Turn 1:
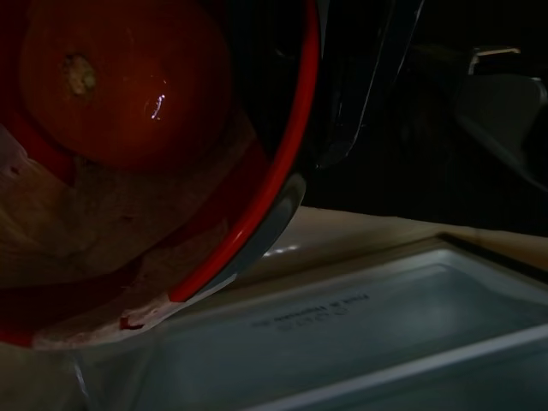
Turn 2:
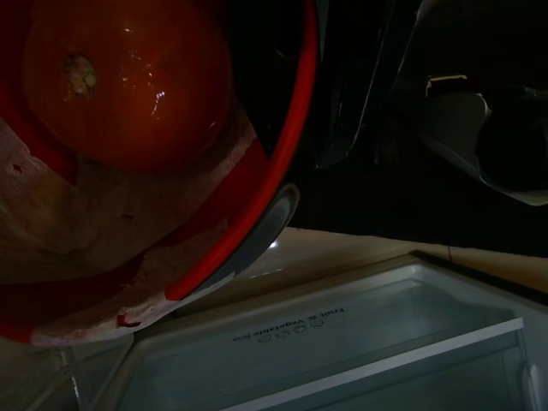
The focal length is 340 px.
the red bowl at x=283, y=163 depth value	6 cm
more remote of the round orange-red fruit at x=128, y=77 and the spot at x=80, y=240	the spot at x=80, y=240
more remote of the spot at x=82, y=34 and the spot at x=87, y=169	the spot at x=87, y=169
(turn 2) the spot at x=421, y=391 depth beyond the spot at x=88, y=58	28 cm
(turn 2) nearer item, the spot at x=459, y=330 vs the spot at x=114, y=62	the spot at x=114, y=62
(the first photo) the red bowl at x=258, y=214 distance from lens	6 cm
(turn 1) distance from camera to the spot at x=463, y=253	52 cm
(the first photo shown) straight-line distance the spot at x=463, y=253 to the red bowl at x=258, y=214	55 cm
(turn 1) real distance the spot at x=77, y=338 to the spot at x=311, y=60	7 cm
